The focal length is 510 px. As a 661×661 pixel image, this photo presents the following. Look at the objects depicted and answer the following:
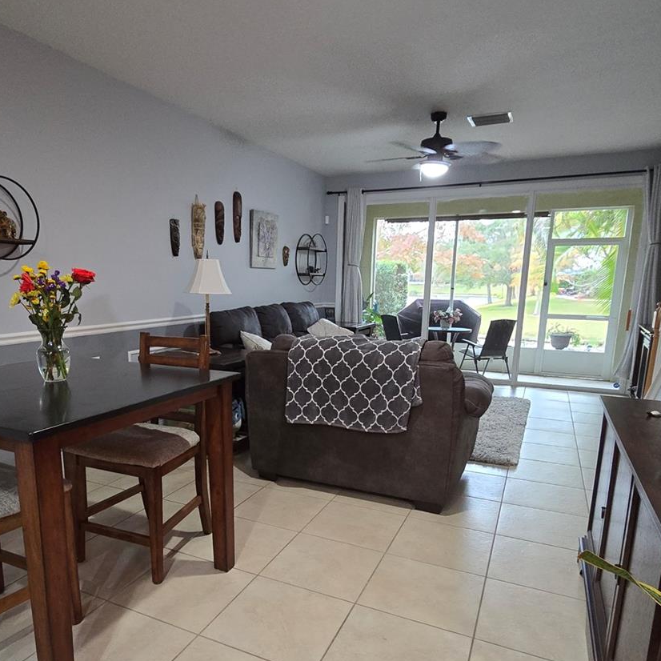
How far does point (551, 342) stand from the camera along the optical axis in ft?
23.9

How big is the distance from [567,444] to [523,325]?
2.97 meters

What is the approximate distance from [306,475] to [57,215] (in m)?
2.25

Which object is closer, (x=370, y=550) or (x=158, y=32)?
(x=370, y=550)

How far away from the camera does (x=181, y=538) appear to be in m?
2.34

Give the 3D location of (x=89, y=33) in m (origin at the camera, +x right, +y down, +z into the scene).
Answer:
(-1.39, -1.68, 2.94)

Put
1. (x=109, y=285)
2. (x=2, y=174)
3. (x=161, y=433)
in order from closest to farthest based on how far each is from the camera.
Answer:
(x=161, y=433) → (x=2, y=174) → (x=109, y=285)

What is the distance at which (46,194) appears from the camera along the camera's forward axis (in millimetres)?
3039

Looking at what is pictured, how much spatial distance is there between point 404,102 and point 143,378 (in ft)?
10.9

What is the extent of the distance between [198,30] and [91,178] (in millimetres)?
1148

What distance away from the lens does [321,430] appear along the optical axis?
2.88 metres

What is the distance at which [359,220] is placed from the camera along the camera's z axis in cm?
719

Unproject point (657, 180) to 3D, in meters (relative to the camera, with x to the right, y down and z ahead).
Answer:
(3.39, -1.53, 5.92)

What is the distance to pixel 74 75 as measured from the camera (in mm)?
3245

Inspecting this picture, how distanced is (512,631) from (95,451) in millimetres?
1732

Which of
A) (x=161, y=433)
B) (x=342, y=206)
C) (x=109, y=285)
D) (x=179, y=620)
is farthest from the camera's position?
(x=342, y=206)

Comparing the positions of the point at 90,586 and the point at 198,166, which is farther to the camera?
the point at 198,166

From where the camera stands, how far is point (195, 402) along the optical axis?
1950mm

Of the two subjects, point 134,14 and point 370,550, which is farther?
point 134,14

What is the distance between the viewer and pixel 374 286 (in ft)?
25.2

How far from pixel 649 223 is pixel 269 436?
5.11 metres

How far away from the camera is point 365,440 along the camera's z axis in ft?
9.13

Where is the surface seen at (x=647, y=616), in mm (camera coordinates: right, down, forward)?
(697, 638, 1139)
